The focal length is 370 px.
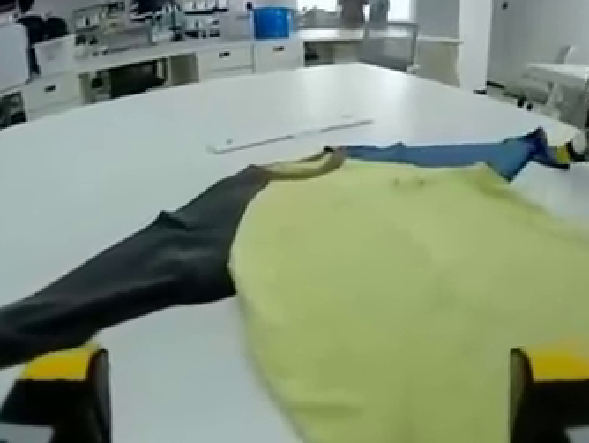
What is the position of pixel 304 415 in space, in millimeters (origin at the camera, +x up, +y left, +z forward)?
(-113, -5, 196)

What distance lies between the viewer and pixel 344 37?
2816 mm

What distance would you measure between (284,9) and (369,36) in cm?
73.2

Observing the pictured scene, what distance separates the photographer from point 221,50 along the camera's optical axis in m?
2.295

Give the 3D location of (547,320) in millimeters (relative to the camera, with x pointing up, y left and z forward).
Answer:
(-81, -196, 235)

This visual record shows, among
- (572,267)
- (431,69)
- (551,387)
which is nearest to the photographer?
(551,387)

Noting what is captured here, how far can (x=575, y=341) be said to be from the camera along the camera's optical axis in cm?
21.2

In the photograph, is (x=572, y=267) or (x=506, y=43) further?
(x=506, y=43)

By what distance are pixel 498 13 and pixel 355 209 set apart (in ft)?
18.785

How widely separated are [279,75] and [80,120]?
0.599 m

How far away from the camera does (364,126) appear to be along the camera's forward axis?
0.636 metres

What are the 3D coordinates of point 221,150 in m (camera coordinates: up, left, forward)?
(0.106, 0.111, 0.548)

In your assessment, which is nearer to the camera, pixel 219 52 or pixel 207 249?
pixel 207 249

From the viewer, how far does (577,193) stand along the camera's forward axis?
1.329 feet

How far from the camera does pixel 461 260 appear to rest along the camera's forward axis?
1.011 ft

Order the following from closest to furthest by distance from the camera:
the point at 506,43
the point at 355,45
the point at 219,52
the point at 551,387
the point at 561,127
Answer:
the point at 551,387 < the point at 561,127 < the point at 219,52 < the point at 355,45 < the point at 506,43

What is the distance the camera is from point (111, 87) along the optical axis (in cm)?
286.3

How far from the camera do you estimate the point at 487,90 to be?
14.449ft

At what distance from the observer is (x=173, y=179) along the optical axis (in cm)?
47.0

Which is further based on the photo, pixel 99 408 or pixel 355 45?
pixel 355 45

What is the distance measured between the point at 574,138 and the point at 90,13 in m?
6.616

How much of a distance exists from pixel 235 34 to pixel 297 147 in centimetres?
281.0

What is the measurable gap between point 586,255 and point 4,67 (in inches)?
104.69
